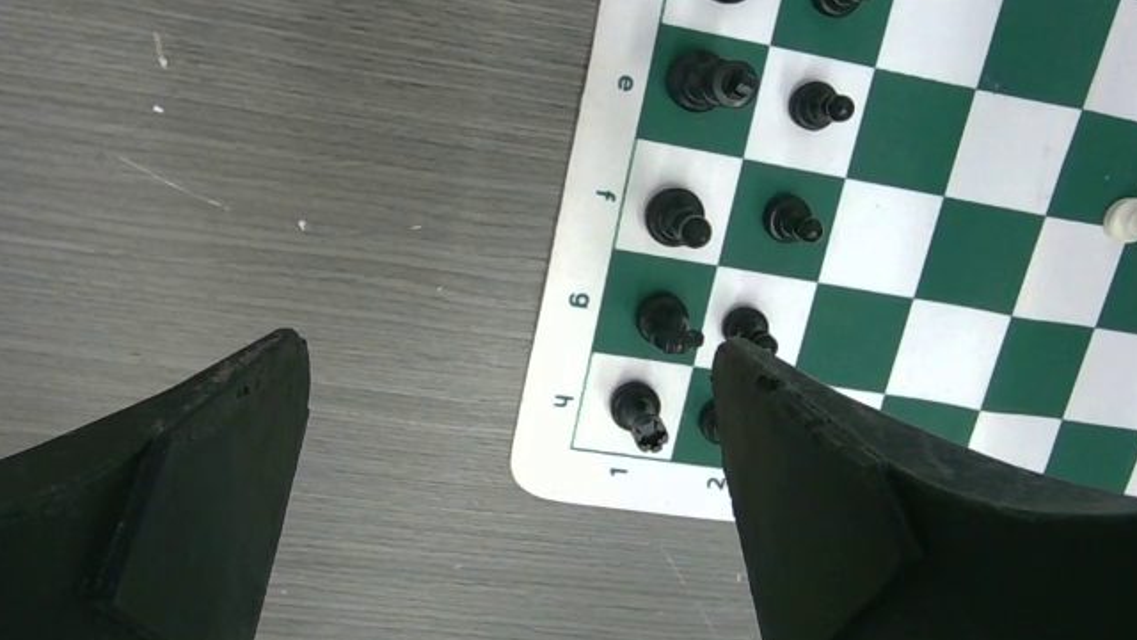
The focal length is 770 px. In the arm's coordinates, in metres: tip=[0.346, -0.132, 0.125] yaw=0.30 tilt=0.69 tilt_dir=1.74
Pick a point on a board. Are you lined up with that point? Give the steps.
Board: at (1031, 335)
Spot straight below the gripper: (477, 251)
Gap right in the picture ≈ 0.202 m
Gap up in the picture ≈ -0.033 m
Picture right, in the arm's axes = (cos(yaw), sin(yaw)) = (cos(0.30), sin(0.30)) = (0.955, 0.296)
Picture up, in the arm's axes = (-sin(yaw), cos(yaw)) = (-0.296, 0.955)
Move = gap right · picture right + gap up · picture up = 0.202 · (0.955, 0.296) + (-0.033) · (-0.296, 0.955) = (0.203, 0.028) m
New position = tip + move = (0.346, -0.132) + (0.203, 0.028) = (0.549, -0.104) m
Length of the move = √(0.203² + 0.028²) = 0.205 m
Lined up (within 0.02 m)? 0.205 ≥ 0.02, so no
